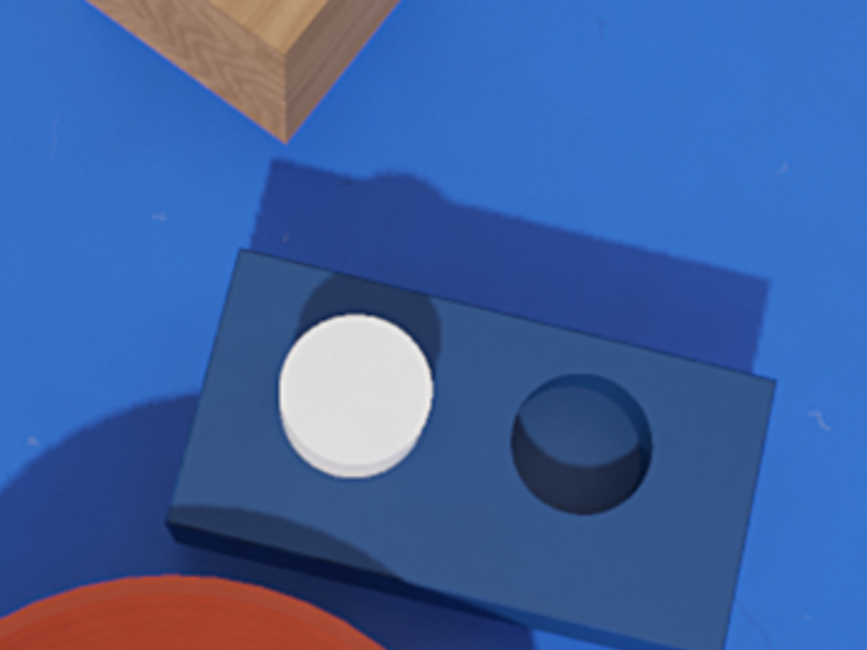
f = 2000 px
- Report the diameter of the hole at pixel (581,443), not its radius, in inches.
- 1 in
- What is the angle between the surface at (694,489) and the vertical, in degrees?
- 90°
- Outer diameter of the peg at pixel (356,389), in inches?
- 1 in
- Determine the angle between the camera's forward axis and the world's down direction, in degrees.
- 13°
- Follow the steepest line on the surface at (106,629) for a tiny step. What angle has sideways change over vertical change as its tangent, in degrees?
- 27°
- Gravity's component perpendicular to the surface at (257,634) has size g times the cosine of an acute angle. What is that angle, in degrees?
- 63°
